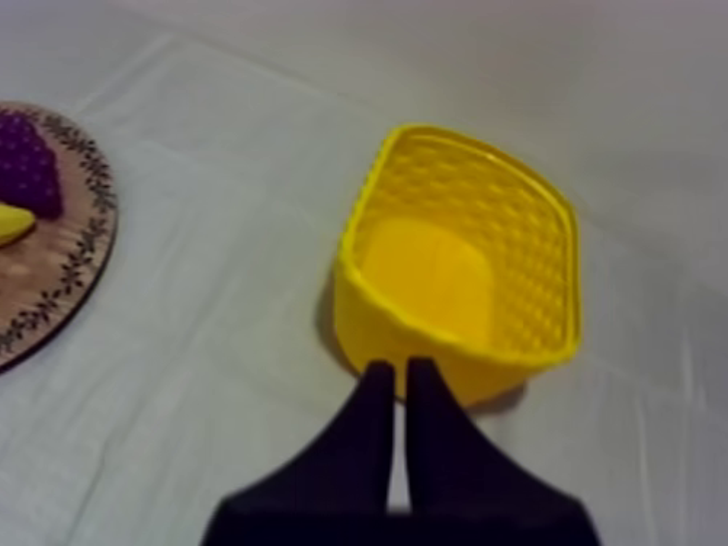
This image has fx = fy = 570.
what is distance between the spot at column 276, row 180 and the board at column 7, row 312
(1) 27.1 centimeters
(2) 6.6 centimeters
(3) 13.4 centimeters
(4) 54.9 centimeters

1

How much further from the camera does the spot at column 596, row 103 appear to be than the board at column 7, row 312?
(1) 34.0 centimeters
(2) 20.7 centimeters

2

Of the basket at column 398, row 327 and the spot at column 605, row 296, which sits deeper in the scene?
(1) the basket at column 398, row 327
(2) the spot at column 605, row 296

2

Does the spot at column 276, row 180 fall at a range of less than 90 centimeters from the camera?
(1) No
(2) Yes

2

How far from the camera would you say the spot at column 378, row 240 is?
(1) 50.9 centimeters
(2) 80.8 centimeters

1

How far is the spot at column 605, row 296 from the basket at column 398, row 327?
(1) 17.2 centimeters
(2) 62.9 centimeters
(3) 32.9 centimeters

3

Straight-line distance, the spot at column 596, row 103 to the spot at column 313, row 386?
(1) 5.5 centimeters
(2) 42.5 centimeters
(3) 10.9 centimeters
(4) 21.5 centimeters

2

